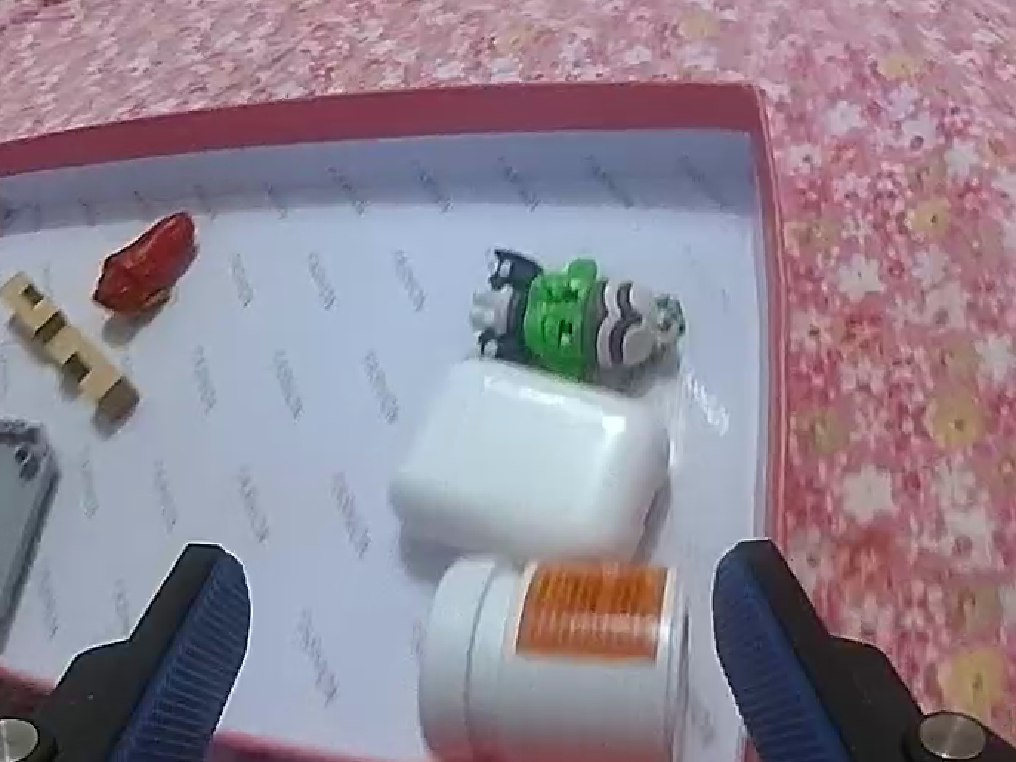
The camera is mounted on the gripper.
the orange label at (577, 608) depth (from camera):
15 centimetres
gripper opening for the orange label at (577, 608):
2 centimetres
